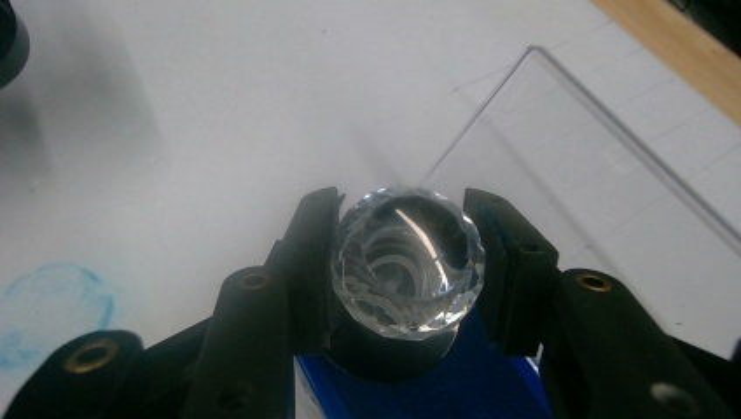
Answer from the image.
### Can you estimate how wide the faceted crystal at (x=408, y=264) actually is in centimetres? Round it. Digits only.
3

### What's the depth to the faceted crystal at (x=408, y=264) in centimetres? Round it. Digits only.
9

